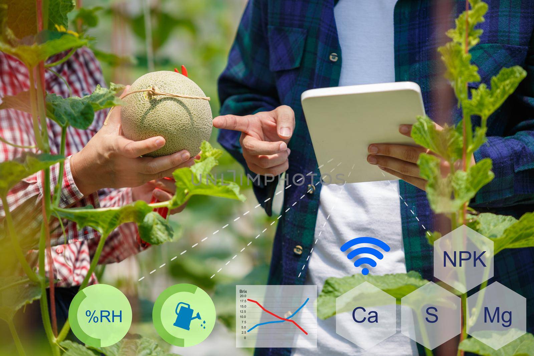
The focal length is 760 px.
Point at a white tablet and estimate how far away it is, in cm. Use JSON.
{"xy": [358, 125], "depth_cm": 118.9}
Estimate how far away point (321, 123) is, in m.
1.21
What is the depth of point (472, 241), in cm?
89.0
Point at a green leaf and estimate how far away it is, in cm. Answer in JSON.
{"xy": [352, 281], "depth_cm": 89.1}
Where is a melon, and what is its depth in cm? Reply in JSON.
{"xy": [167, 113], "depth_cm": 113.9}
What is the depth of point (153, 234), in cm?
95.0
